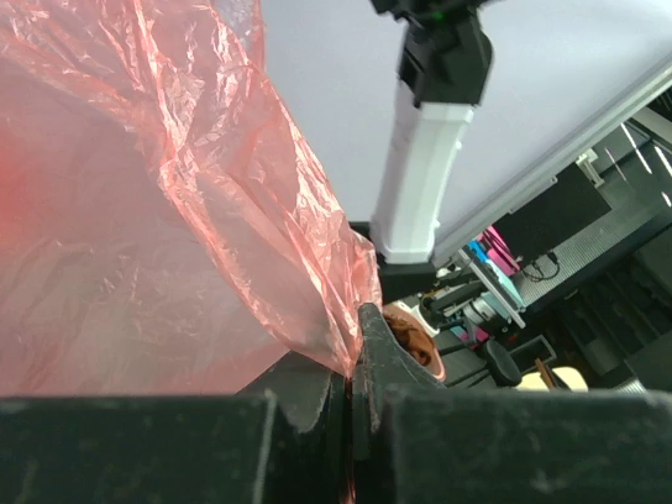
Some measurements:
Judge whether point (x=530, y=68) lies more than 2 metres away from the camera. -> nope
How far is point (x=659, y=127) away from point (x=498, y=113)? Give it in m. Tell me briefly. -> The vector from point (x=659, y=127) to point (x=498, y=113) has a length of 4.668 metres.
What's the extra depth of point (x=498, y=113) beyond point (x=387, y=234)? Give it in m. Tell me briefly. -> Relative to the camera, point (x=498, y=113) is deeper than point (x=387, y=234) by 0.292 metres.
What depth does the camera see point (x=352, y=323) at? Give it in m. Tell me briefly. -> From where the picture was taken, point (x=352, y=323) is about 0.119 metres away.
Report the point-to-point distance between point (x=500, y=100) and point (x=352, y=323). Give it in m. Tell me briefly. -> The distance from point (x=500, y=100) to point (x=352, y=323) is 0.787 metres.
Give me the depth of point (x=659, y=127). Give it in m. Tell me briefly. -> The estimated depth of point (x=659, y=127) from the camera is 4.584 metres.
